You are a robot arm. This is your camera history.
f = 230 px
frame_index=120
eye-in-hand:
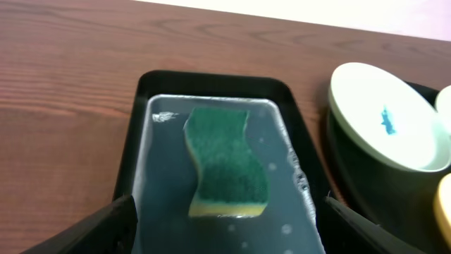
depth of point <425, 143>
12 inches
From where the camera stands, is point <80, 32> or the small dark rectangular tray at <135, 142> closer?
the small dark rectangular tray at <135, 142>
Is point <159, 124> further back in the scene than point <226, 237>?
yep
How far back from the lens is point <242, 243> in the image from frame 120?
8 inches
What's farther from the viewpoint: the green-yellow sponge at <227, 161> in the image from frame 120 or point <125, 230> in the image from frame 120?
the green-yellow sponge at <227, 161> in the image from frame 120
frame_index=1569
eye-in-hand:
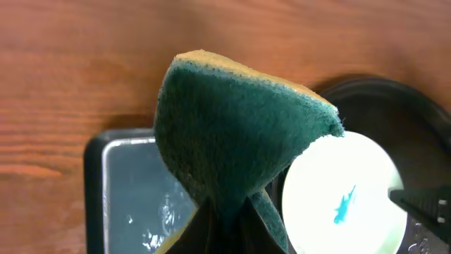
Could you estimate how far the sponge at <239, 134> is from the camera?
3 inches
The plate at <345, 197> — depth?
12 inches
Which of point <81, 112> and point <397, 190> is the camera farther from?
point <397, 190>
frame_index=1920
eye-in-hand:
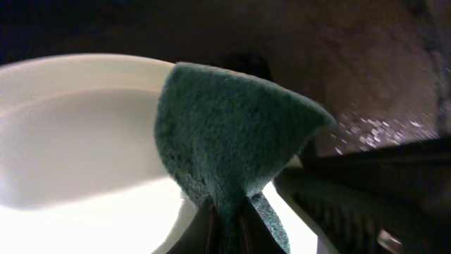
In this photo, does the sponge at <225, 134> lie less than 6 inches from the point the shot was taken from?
yep
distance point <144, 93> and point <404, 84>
7 inches
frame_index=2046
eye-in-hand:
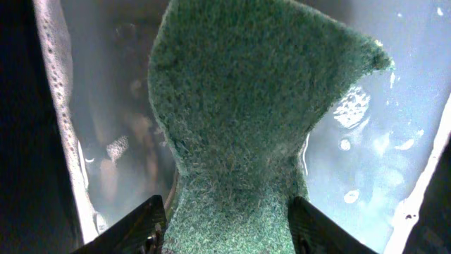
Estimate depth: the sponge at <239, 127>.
3 inches
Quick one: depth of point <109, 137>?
4 inches
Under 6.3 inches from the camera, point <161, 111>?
yep
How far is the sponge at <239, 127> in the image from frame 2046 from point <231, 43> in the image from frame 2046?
1 inch
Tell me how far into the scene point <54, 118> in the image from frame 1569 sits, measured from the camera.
10 inches
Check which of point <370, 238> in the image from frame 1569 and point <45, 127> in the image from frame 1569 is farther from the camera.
point <370, 238> in the image from frame 1569
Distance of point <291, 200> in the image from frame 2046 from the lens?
4 inches
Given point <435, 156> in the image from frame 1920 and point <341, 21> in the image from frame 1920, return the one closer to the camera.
point <435, 156> in the image from frame 1920
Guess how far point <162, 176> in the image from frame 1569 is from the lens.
11 inches
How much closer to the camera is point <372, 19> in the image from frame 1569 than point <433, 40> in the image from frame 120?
10 inches
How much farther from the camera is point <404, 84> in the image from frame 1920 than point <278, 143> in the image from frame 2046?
3 inches
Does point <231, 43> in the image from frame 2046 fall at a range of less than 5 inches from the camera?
yep
